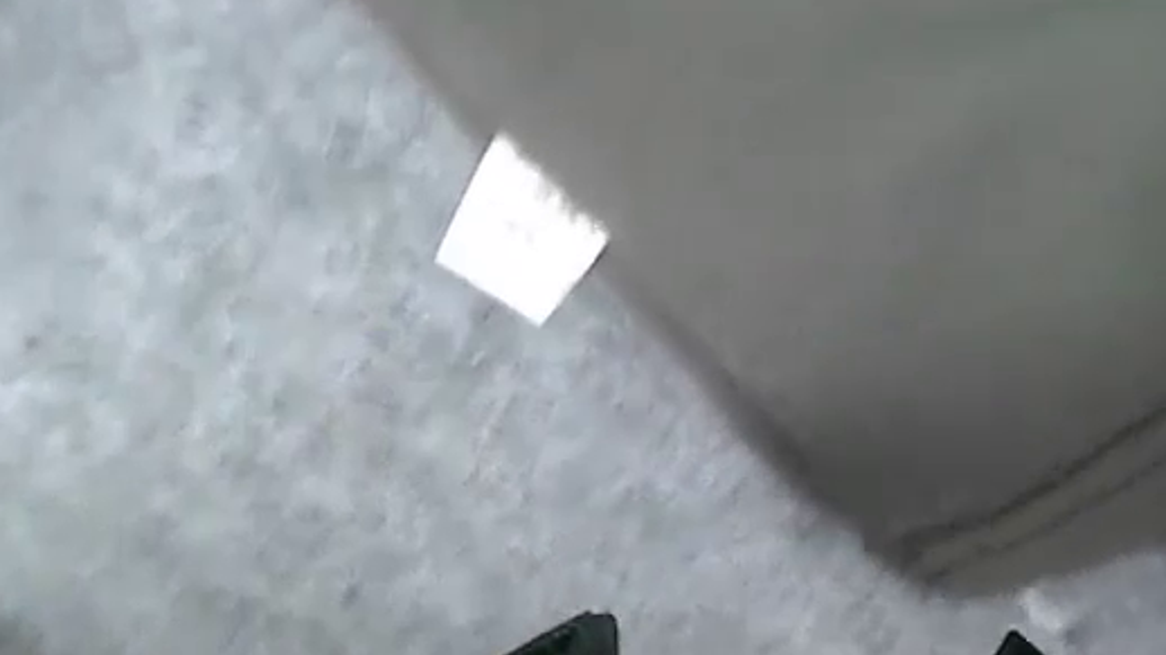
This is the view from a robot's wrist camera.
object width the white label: 19 mm
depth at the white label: 139 mm
